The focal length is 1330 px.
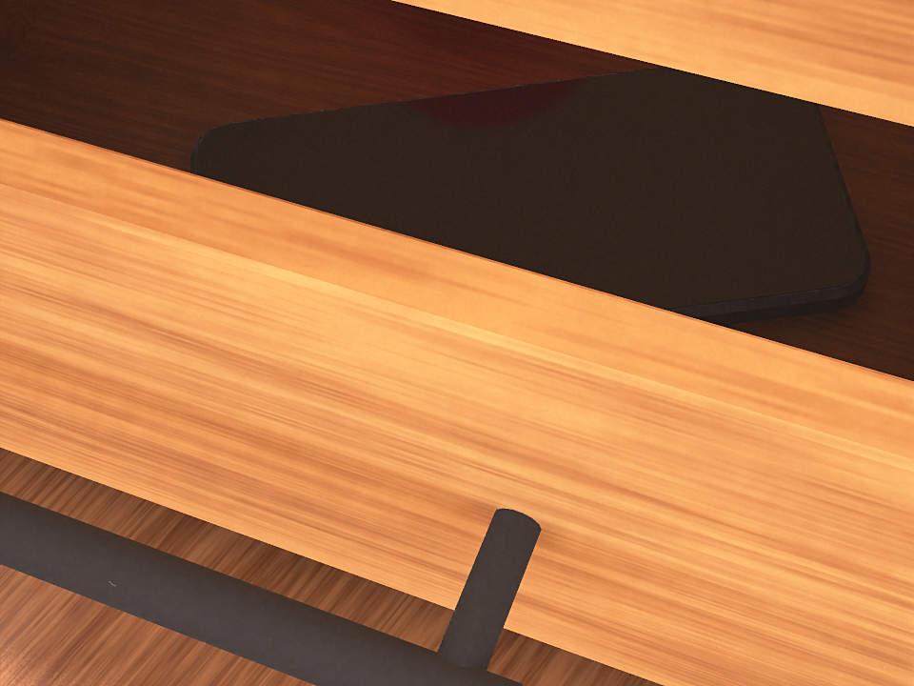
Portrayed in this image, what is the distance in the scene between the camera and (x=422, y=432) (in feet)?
0.65

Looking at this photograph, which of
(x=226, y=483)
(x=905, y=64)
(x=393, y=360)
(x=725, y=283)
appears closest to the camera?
(x=905, y=64)

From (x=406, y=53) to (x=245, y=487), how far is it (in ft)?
0.45

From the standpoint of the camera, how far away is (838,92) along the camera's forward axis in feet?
0.50

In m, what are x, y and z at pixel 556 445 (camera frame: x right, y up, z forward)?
(0.014, -0.014, 0.184)

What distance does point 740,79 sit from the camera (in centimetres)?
15.8

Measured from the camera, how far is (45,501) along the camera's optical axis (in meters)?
0.30

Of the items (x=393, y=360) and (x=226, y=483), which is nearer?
(x=393, y=360)

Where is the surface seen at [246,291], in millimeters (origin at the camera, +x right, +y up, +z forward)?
(-29, 7, 181)

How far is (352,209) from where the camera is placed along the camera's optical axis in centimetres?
30.3

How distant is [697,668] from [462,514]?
5.4 centimetres

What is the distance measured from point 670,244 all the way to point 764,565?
11.5cm

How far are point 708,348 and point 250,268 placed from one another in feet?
0.20

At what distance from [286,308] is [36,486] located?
14.7 centimetres

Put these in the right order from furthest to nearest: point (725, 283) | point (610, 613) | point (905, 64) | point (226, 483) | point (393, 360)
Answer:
point (725, 283) > point (226, 483) > point (610, 613) > point (393, 360) > point (905, 64)

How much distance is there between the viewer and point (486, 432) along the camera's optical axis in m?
0.19

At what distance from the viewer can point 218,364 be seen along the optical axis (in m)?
0.21

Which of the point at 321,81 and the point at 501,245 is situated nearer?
the point at 501,245

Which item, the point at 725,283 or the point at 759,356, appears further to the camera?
the point at 725,283

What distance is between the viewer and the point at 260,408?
0.701 feet

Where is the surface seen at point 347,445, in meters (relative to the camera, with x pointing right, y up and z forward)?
(-0.018, -0.016, 0.213)

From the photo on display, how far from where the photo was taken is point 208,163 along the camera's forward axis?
313mm

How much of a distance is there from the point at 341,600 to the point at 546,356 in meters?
0.14
